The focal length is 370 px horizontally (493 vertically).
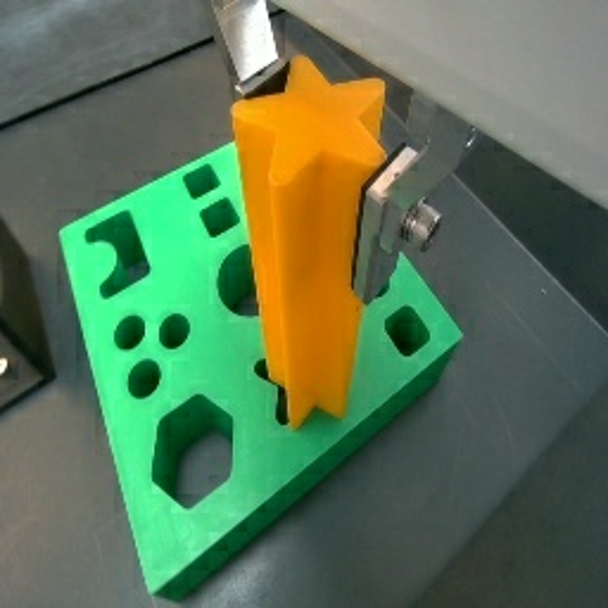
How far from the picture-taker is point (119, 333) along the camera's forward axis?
266 millimetres

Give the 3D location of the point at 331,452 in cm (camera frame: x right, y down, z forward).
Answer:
(2.2, 7.1, 23.5)

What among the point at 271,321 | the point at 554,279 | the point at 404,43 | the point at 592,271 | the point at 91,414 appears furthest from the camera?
the point at 554,279

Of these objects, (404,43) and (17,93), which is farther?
(17,93)

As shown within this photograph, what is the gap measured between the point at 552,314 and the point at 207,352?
0.974ft

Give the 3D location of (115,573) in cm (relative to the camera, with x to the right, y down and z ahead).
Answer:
(-12.0, 13.3, 24.1)

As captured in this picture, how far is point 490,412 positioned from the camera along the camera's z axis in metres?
0.288

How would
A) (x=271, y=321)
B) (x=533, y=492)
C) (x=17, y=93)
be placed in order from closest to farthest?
(x=271, y=321), (x=533, y=492), (x=17, y=93)

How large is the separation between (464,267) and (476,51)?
30.9cm

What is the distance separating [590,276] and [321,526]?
0.278m

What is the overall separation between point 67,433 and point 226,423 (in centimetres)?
13.2

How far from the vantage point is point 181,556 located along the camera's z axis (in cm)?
20.0

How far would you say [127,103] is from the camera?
0.458 m

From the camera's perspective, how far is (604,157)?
0.061 metres

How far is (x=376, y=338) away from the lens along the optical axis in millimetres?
258

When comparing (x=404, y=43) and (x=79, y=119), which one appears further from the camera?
(x=79, y=119)

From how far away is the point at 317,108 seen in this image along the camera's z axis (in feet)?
0.412

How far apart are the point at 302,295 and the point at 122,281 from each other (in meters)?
0.207

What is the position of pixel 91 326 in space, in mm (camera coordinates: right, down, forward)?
(-146, 12, 262)

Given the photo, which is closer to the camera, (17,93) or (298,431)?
(298,431)

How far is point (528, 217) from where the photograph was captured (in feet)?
1.139

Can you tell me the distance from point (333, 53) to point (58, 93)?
35.3 centimetres

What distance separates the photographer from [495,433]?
0.923 feet
